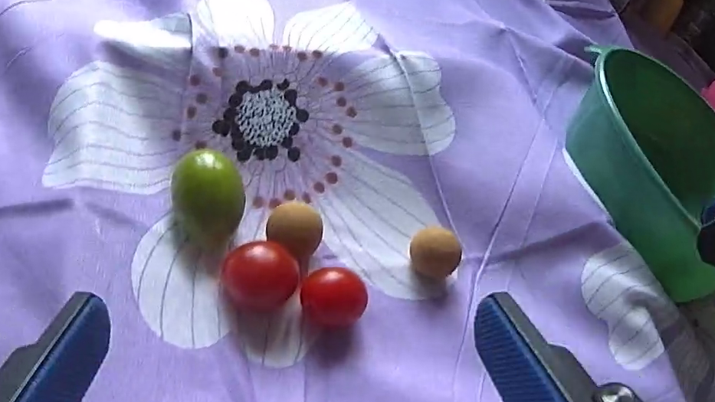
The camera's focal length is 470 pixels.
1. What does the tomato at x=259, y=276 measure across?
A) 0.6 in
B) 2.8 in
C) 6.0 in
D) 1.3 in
D) 1.3 in
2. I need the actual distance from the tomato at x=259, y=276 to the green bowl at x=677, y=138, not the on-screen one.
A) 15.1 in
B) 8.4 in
A) 15.1 in
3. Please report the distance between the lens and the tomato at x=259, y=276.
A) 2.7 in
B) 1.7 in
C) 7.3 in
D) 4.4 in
C) 7.3 in
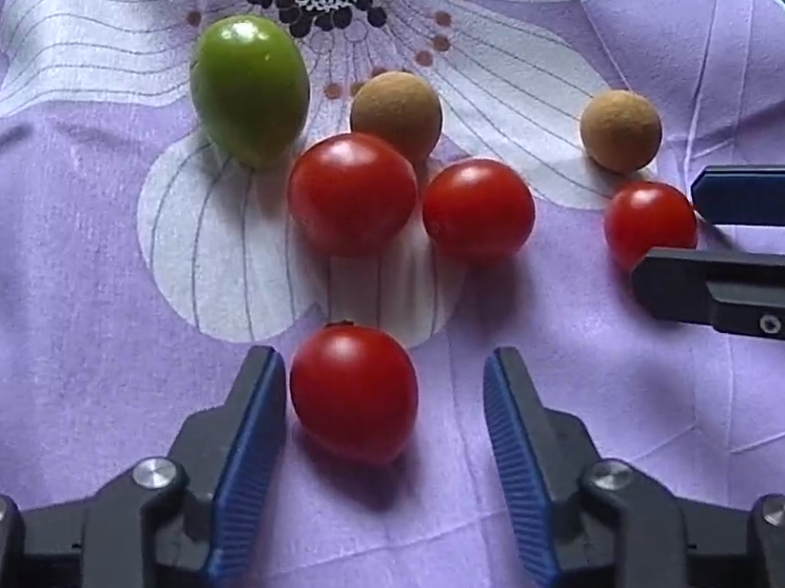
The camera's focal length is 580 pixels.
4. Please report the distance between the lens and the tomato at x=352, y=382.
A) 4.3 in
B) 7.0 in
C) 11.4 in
A) 4.3 in
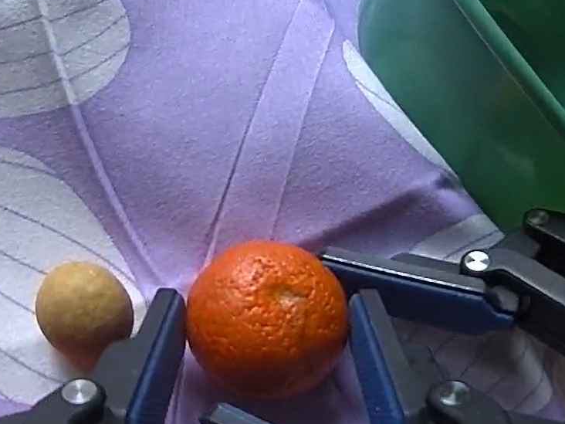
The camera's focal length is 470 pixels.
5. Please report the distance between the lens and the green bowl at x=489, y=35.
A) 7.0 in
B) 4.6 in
B) 4.6 in
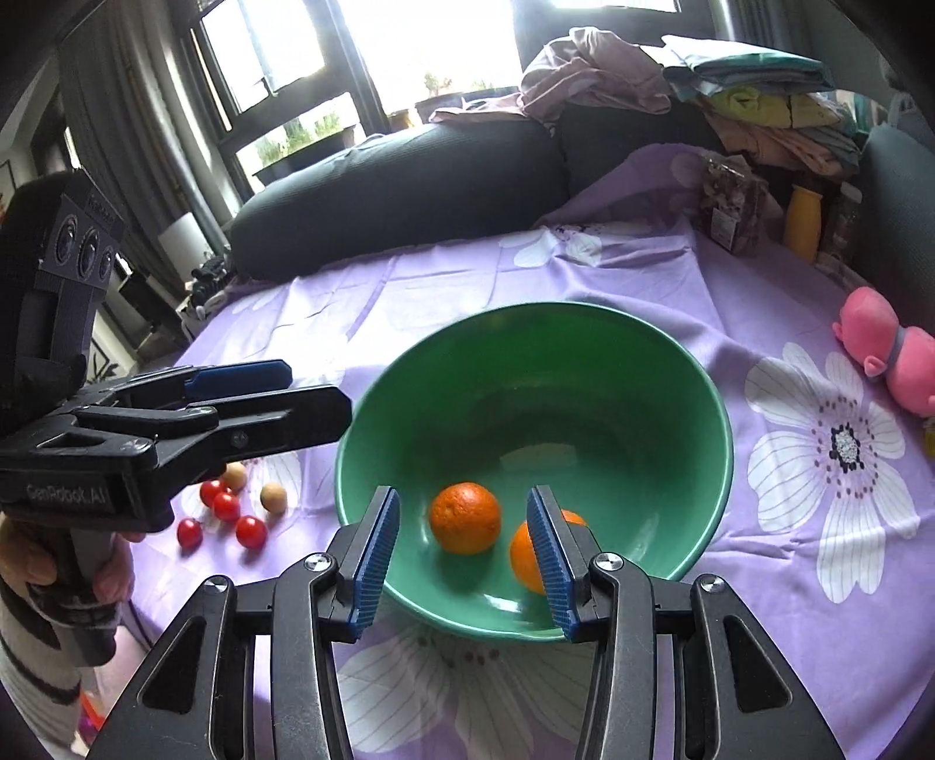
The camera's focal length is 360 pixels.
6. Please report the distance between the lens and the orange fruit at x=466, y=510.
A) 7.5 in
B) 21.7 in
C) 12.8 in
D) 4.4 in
A) 7.5 in
